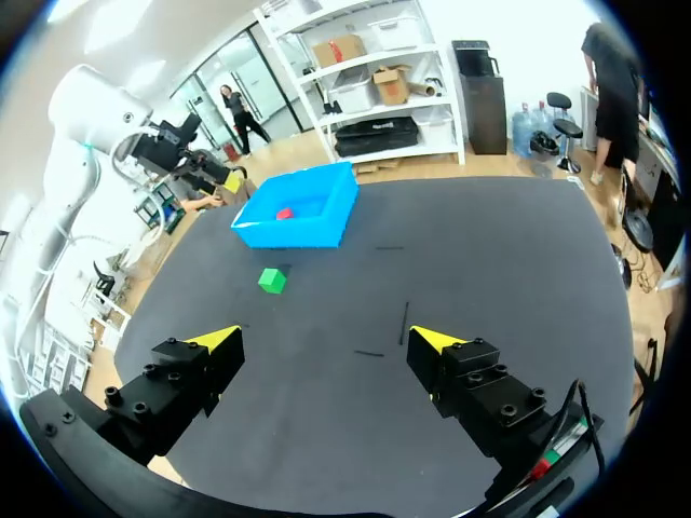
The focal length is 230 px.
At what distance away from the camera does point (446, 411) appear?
6.3 centimetres

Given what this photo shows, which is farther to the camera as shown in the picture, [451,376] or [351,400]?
[351,400]

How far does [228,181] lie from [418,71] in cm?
190.0

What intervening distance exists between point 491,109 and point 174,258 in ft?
6.911

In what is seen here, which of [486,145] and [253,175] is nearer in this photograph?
[486,145]

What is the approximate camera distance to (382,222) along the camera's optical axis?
388 mm

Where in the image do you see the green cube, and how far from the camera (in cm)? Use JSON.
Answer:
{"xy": [271, 281], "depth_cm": 35.6}

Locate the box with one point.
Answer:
[295, 218]

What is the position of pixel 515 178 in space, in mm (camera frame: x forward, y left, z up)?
(327, -359, 144)

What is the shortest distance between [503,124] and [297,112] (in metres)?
3.040

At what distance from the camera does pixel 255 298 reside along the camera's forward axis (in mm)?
386

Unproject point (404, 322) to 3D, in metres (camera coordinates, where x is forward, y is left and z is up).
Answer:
(0.262, -0.087, -0.087)

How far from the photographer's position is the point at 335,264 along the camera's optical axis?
0.368 meters

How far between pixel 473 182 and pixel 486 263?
190 mm

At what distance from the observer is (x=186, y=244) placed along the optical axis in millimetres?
668

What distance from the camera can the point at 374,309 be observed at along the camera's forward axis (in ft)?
0.951

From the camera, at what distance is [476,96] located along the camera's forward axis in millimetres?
1130

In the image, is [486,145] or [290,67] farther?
[486,145]

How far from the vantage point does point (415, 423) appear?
0.177 m
